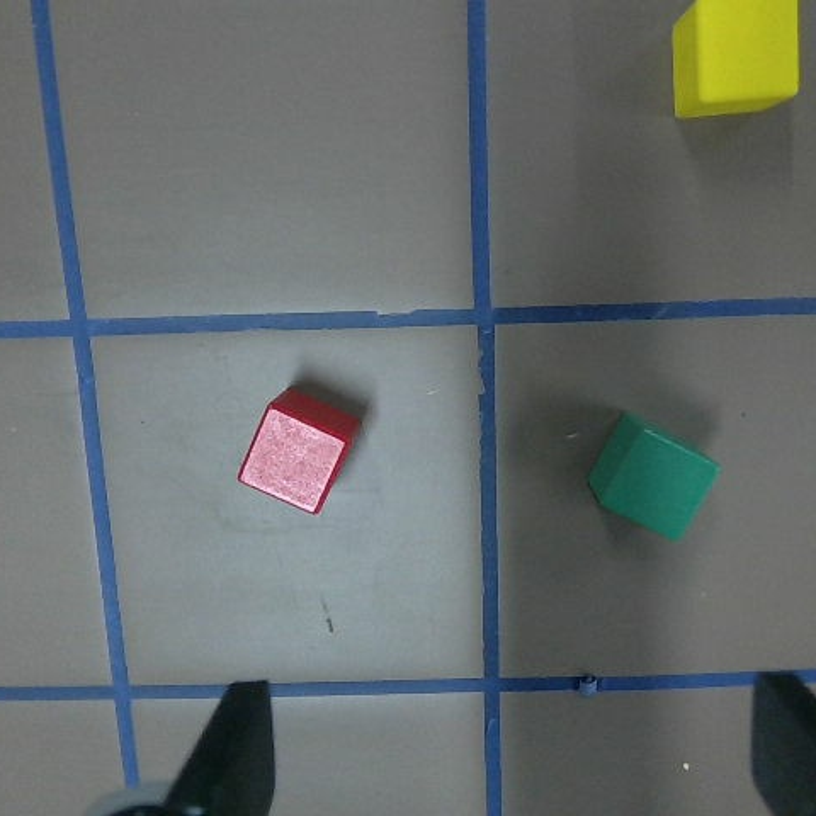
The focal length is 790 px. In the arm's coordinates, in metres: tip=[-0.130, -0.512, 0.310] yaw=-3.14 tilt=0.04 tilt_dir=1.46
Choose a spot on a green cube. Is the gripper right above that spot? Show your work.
Green cube: pixel (650, 476)
Spot straight below the gripper: (471, 424)
Gap right in the picture ≈ 0.096 m
Gap up in the picture ≈ -0.022 m
Picture right, in the arm's axes = (cos(yaw), sin(yaw)) = (cos(-3.14), sin(-3.14)) = (-1.000, -0.002)
Picture up, in the arm's axes = (-sin(yaw), cos(yaw)) = (0.002, -1.000)
Move = gap right × picture right + gap up × picture up = 0.096 × (-1.000, -0.002) + (-0.022) × (0.002, -1.000) = (-0.096, 0.022) m
Target = tip + move = (-0.130, -0.512) + (-0.096, 0.022) = (-0.226, -0.490) m
Distance to move = √((-0.096)² + 0.022²) = 0.098 m
Lined up (within 0.02 m)? 0.098 ≥ 0.02, so no
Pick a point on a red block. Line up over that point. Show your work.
Red block: pixel (298, 451)
Spot straight below the gripper: (471, 424)
Gap right in the picture ≈ -0.095 m
Gap up in the picture ≈ -0.004 m
Picture right, in the arm's axes = (cos(yaw), sin(yaw)) = (cos(-3.14), sin(-3.14)) = (-1.000, -0.002)
Picture up, in the arm's axes = (-sin(yaw), cos(yaw)) = (0.002, -1.000)
Move = gap right × picture right + gap up × picture up = -0.095 × (-1.000, -0.002) + (-0.004) × (0.002, -1.000) = (0.095, 0.004) m
Target = tip + move = (-0.130, -0.512) + (0.095, 0.004) = (-0.035, -0.508) m
Distance to move = √(0.095² + 0.004²) = 0.095 m
Lined up before the move (within 0.02 m)? 0.095 ≥ 0.02, so no
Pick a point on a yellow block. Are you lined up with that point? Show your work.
Yellow block: pixel (736, 46)
Spot straight below the gripper: (471, 424)
Gap right in the picture ≈ 0.132 m
Gap up in the picture ≈ 0.196 m
Picture right, in the arm's axes = (cos(yaw), sin(yaw)) = (cos(-3.14), sin(-3.14)) = (-1.000, -0.002)
Picture up, in the arm's axes = (-sin(yaw), cos(yaw)) = (0.002, -1.000)
Move = gap right × picture right + gap up × picture up = 0.132 × (-1.000, -0.002) + 0.196 × (0.002, -1.000) = (-0.132, -0.196) m
Target = tip + move = (-0.130, -0.512) + (-0.132, -0.196) = (-0.262, -0.708) m
Distance to move = √((-0.132)² + (-0.196)²) = 0.236 m
Lined up (within 0.02 m)? 0.236 ≥ 0.02, so no
